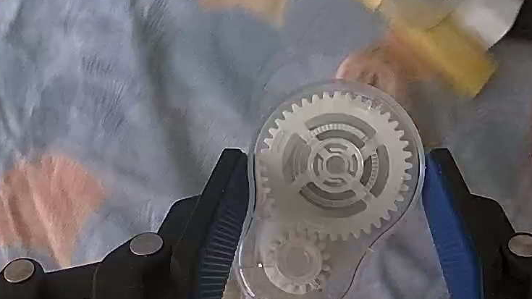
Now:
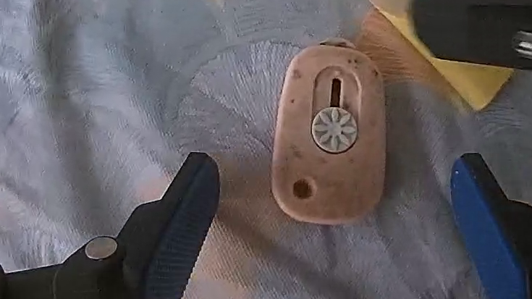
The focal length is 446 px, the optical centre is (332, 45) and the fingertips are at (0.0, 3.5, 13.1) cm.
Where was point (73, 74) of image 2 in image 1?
[172, 82]
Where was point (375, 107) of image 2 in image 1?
[400, 100]
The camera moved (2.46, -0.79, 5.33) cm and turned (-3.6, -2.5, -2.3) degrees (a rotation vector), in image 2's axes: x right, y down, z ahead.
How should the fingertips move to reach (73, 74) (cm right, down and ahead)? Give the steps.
Same point in image 1: (172, 82)
Lens distortion: too large to triangulate
Depth by eye ≈ 12.6 cm
Right of the camera ≈ -8.3 cm
Down from the camera ≈ 0.9 cm
Offset = (right, down, depth) − fingertips = (-8.3, 0.9, 12.6) − (0.0, 3.5, 13.1) = (-8.3, -2.6, -0.5) cm
Would closing now pinch that exact spot? no
